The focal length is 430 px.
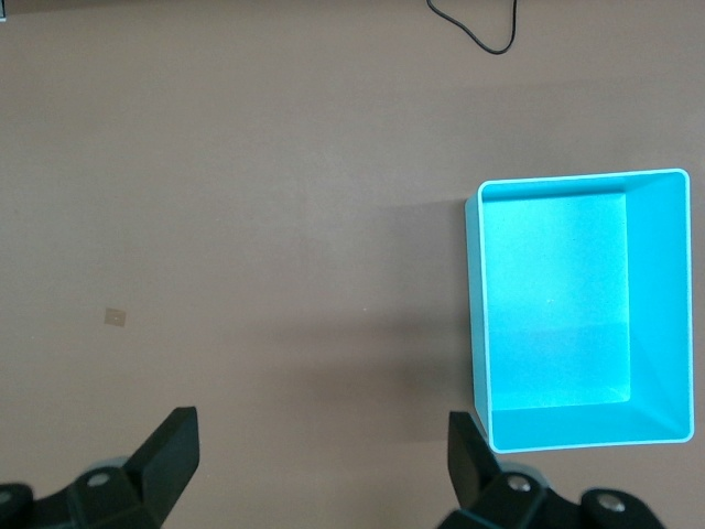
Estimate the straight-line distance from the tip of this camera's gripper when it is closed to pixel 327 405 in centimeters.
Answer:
46.0

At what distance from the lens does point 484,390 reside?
514 millimetres

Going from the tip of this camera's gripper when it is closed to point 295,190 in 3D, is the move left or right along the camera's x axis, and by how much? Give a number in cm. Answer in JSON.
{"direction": "left", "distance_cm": 7.1}

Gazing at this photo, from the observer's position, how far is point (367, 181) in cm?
58.6

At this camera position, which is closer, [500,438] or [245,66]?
[500,438]

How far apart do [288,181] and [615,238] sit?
45.7 centimetres

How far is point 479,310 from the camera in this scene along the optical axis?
1.709 feet

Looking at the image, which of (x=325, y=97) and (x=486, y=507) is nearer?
(x=486, y=507)

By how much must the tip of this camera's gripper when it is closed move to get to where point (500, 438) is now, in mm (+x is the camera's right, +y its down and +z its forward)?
(191, 154, 363)

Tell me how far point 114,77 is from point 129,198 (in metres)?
0.168

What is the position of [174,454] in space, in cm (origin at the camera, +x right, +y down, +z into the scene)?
(-5.5, 5.8, 13.0)

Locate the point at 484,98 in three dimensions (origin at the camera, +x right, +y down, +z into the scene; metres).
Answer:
(0.175, -0.228, 0.577)

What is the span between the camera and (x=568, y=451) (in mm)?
601

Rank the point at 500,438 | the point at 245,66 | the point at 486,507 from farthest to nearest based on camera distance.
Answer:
the point at 245,66
the point at 500,438
the point at 486,507

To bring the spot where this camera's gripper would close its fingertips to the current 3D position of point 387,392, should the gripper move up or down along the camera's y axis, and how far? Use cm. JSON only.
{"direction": "down", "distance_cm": 11.9}

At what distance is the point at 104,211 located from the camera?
23.38 inches

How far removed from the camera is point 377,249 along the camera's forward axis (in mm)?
590

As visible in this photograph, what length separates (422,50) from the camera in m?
0.575

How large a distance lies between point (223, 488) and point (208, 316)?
252mm

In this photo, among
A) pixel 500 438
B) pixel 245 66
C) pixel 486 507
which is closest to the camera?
pixel 486 507

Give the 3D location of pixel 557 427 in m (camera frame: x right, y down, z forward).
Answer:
(0.259, 0.206, 0.540)

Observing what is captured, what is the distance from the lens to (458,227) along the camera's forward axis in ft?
1.925

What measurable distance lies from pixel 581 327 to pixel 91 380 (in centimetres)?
69.7

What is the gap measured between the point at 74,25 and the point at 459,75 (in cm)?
53.3

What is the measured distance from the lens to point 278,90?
0.581 m

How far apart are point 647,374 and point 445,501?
0.326 metres

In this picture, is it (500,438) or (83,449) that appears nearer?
(500,438)
